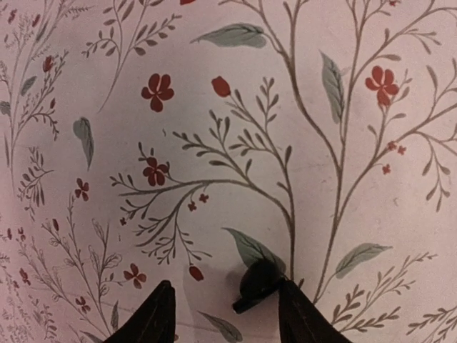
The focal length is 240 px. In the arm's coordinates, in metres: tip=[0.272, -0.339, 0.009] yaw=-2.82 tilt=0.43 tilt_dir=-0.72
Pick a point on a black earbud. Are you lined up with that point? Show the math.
Black earbud: pixel (262, 279)
Spot straight below the gripper: (231, 282)
Offset right in the image ≈ 0.013 m
Offset up in the image ≈ 0.005 m
Image right, in the arm's axes = (cos(yaw), sin(yaw)) = (cos(-2.82), sin(-2.82)) = (-0.949, -0.316)
Image up, in the arm's axes = (-sin(yaw), cos(yaw)) = (0.316, -0.949)
Move = offset right × image right + offset up × image up = 0.013 × (-0.949, -0.316) + 0.005 × (0.316, -0.949) = (-0.011, -0.009) m
New position = tip + move = (0.272, -0.339) + (-0.011, -0.009) = (0.261, -0.348) m
Distance to move = √((-0.011)² + (-0.009)²) = 0.014 m
Lined up (within 0.02 m)? 0.014 < 0.02, so yes
